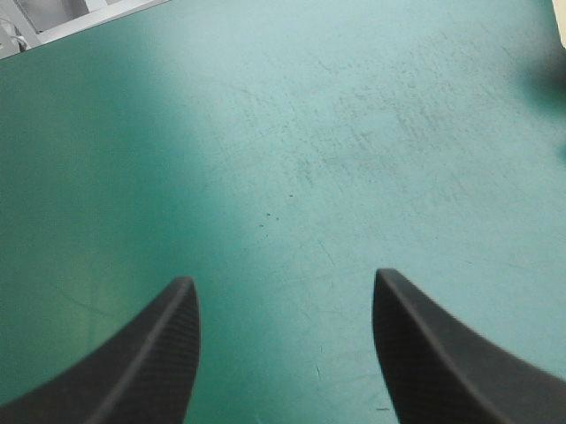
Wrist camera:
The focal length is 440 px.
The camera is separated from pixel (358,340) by 0.34 m.
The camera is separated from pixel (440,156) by 0.43 m.
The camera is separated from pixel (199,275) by 0.39 m.
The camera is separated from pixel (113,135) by 0.51 m.
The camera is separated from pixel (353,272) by 0.37 m.
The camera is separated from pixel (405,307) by 0.09 m.
